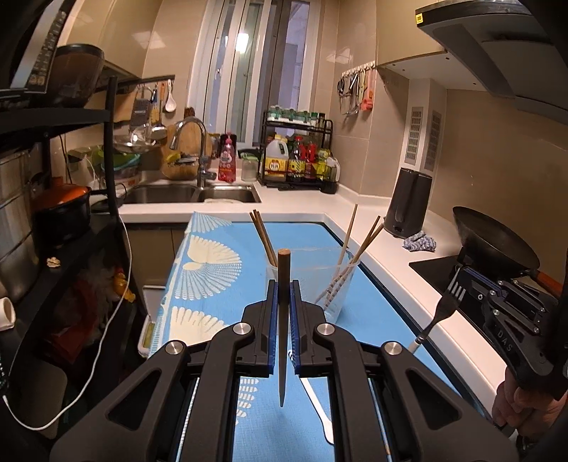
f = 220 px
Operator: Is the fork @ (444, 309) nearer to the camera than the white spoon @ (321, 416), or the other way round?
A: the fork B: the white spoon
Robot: A
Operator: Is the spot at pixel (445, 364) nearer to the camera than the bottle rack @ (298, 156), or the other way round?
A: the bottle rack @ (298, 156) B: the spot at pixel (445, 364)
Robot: B
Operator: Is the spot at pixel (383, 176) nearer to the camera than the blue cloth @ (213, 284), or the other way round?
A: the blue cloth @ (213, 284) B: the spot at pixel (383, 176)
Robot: A
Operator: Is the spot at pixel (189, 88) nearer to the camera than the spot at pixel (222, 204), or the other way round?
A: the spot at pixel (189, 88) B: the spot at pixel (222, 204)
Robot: B
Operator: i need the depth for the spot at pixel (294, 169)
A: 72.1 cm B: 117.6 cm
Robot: B
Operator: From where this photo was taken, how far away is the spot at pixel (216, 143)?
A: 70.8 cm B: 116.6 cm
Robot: B
